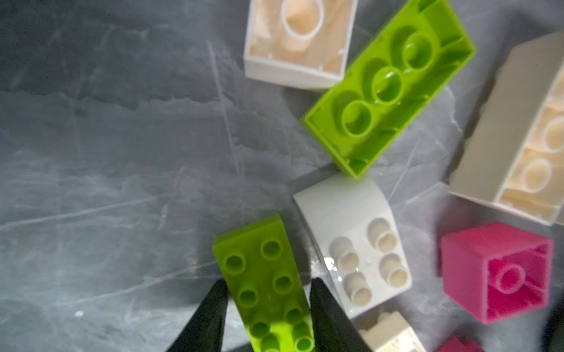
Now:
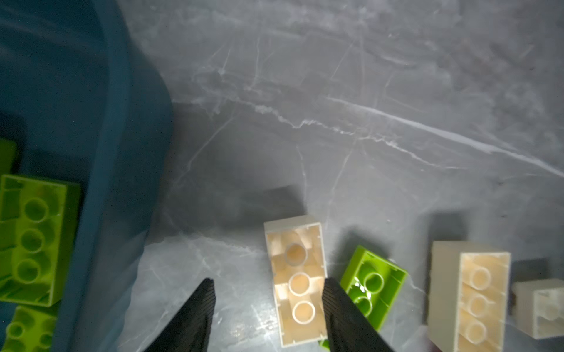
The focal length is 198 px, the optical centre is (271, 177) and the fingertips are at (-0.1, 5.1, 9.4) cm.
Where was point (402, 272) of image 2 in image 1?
[469, 47]
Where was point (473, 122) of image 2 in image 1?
out of view
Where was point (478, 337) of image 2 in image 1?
[537, 184]
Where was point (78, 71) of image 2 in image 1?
out of view
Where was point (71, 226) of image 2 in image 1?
out of view
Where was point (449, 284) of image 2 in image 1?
[528, 98]
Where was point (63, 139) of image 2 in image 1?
out of view
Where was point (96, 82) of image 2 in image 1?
out of view
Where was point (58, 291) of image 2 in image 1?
out of view
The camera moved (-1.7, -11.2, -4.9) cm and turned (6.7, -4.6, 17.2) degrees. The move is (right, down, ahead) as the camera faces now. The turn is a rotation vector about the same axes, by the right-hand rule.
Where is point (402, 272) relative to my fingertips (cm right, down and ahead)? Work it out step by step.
Match in image 1: (469, 47)
Lens distortion: small
Without the rotation = (469, 47) rotated by (-6.7, 4.6, -17.2) degrees = (439, 17)
Shift in y = 17 − 272 = -255 px
Pixels from centre = 17 − 177 = -160 px
Depth = (focal length × move down − pixels from centre × move ahead) / shift = (198 × (-11.2) − (-160) × (-4.9)) / (-255) = (-2217.6 − 784) / (-255) = -3001.6 / (-255) = 11.8 cm
Right of the camera ≈ 7.9 cm
Down from the camera ≈ 5.3 cm
From the fingertips = (right, down, depth) − fingertips = (7.9, 5.3, 11.8) − (-0.1, 5.1, 9.4) = (8.0, 0.2, 2.4) cm
Would closing now pinch that exact spot? no
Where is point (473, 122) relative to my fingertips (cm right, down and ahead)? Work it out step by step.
Match in image 1: out of view, so can't triangulate
Estimated depth ≈ 13.5 cm
Right of the camera ≈ 13.9 cm
Down from the camera ≈ -3.6 cm
From the fingertips = (right, down, depth) − fingertips = (13.9, -3.6, 13.5) − (-0.1, 5.1, 9.4) = (14.0, -8.7, 4.1) cm
Would closing now pinch that exact spot? no
